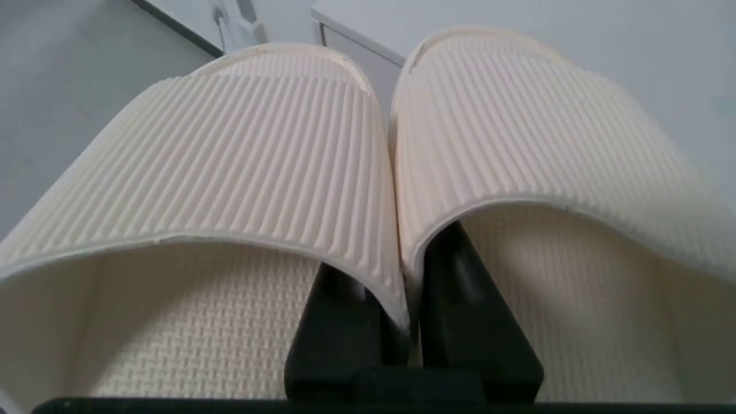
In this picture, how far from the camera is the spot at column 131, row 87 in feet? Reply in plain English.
It's about 4.9 ft away.
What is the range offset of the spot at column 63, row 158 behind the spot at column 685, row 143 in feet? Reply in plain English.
Roughly 3.5 ft farther from the camera.
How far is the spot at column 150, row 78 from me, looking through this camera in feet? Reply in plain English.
Its depth is about 5.0 ft.
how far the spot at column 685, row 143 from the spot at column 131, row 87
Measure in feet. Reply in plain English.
I'd say 5.7 ft.
